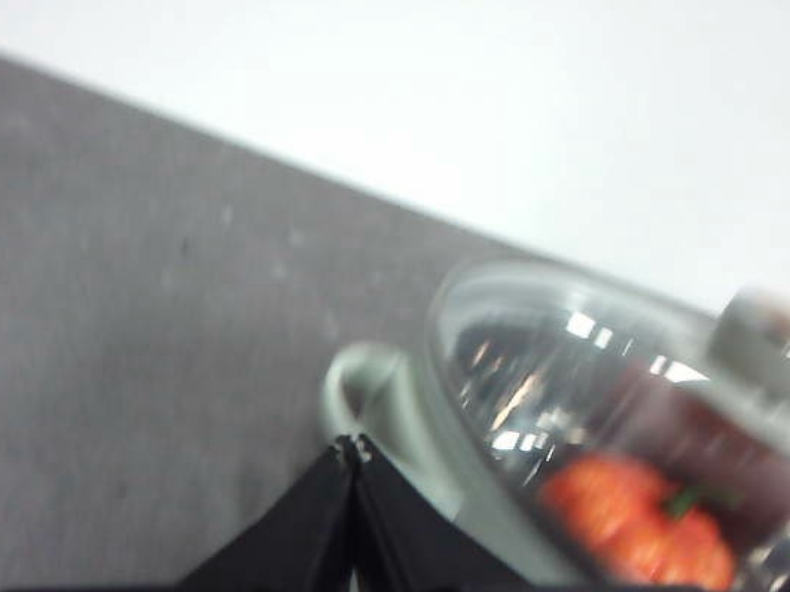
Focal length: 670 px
* **jaw alignment to the pumpkin near (638, 525) (metres; count right and down as positive):** 0.121, 0.110
* **fingers to the pumpkin near (638, 525) forward along the approach axis (metres):** 0.123
